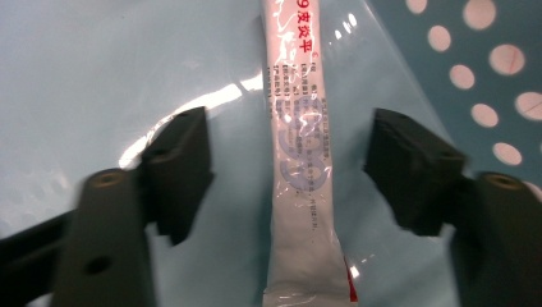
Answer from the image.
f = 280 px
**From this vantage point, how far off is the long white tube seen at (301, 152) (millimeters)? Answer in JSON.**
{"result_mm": 92}

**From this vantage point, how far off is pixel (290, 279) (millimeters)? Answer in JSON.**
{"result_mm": 97}

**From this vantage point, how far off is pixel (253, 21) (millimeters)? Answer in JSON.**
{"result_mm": 109}

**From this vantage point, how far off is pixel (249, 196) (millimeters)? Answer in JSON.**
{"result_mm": 109}

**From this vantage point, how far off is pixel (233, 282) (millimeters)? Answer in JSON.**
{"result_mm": 109}

